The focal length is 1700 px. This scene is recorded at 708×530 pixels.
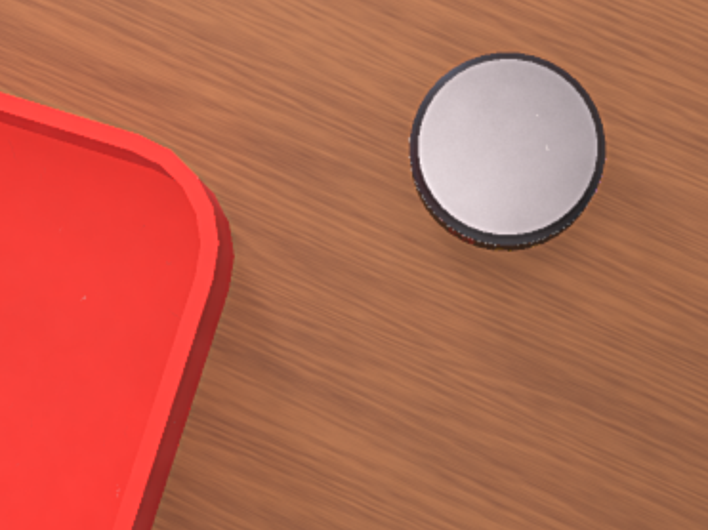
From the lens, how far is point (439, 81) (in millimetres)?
742

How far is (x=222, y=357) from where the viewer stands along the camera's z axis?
767 mm

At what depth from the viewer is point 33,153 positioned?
0.778 metres

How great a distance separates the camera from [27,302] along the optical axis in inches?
30.36

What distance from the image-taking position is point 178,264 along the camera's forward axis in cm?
76.9

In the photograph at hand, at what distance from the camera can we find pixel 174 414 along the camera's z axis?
0.726 meters
